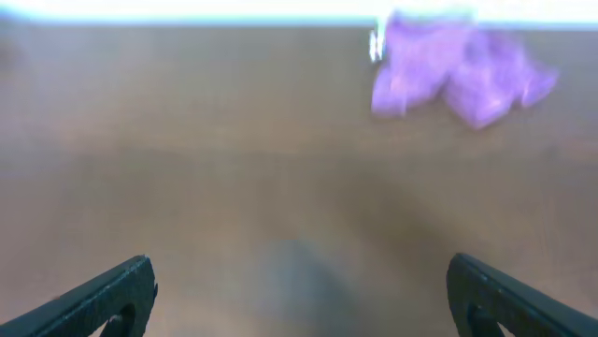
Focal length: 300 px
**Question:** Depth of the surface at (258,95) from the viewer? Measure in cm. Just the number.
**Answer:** 37.5

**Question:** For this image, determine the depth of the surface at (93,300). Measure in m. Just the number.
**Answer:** 0.068

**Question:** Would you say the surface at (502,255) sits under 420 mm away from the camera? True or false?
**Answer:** True.

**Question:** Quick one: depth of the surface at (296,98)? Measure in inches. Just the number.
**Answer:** 14.6

